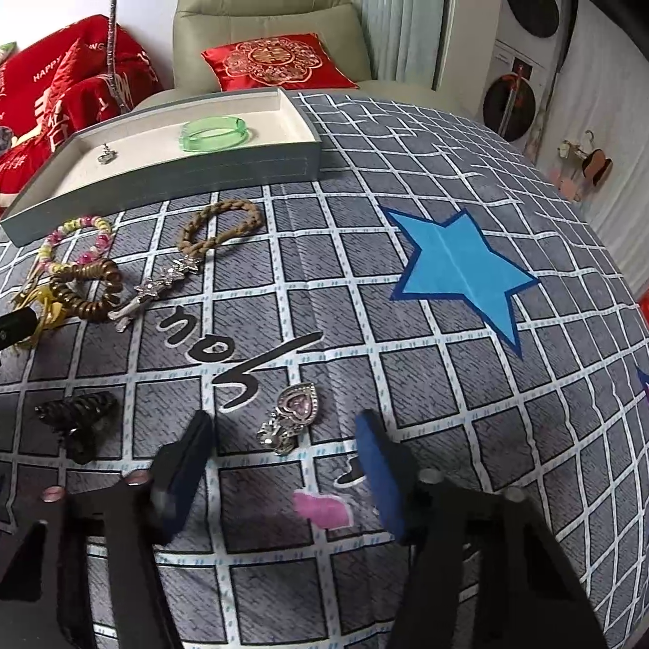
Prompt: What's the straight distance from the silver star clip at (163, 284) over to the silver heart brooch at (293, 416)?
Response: The direct distance between the silver star clip at (163, 284) and the silver heart brooch at (293, 416) works out to 99 millimetres.

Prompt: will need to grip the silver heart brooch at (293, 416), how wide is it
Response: To grasp the silver heart brooch at (293, 416), the gripper must open about 16 millimetres.

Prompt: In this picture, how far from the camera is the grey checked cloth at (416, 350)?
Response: Relative to the camera, the grey checked cloth at (416, 350) sits at a depth of 143 millimetres.

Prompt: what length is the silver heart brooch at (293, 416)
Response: The longest side of the silver heart brooch at (293, 416) is approximately 34 millimetres.

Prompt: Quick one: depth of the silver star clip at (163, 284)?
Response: Relative to the camera, the silver star clip at (163, 284) sits at a depth of 159 millimetres.

